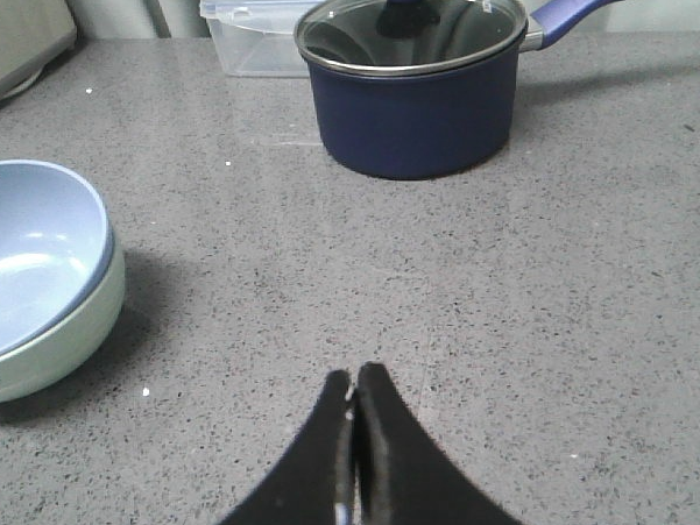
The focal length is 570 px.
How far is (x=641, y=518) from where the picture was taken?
0.781ft

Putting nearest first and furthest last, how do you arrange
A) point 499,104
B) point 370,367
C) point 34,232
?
point 370,367, point 34,232, point 499,104

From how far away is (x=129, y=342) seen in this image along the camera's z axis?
341 millimetres

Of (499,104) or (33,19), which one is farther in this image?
(33,19)

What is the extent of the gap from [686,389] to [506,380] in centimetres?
8.4

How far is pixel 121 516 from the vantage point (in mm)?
263

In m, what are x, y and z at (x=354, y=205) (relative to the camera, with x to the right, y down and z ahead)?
(0.003, -0.042, 0.416)

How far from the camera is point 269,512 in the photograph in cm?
6.8

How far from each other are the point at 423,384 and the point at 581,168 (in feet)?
0.733

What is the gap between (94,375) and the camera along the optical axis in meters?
0.325

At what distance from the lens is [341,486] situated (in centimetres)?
7.4

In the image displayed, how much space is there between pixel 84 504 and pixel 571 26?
1.446 feet

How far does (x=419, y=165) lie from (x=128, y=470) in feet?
0.891

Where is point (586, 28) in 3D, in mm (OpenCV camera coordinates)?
(245, -243, 595)

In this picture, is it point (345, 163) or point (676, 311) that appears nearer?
point (676, 311)

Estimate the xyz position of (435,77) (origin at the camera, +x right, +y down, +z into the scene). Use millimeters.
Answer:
(55, -120, 371)

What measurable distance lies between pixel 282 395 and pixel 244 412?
0.069 feet

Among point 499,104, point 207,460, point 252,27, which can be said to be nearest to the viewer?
point 207,460

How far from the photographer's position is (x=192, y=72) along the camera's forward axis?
0.622m

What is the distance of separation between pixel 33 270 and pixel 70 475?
144mm

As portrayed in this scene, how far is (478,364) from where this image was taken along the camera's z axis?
0.992 feet

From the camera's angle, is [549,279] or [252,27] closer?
[549,279]

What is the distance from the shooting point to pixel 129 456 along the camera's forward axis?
28.5cm
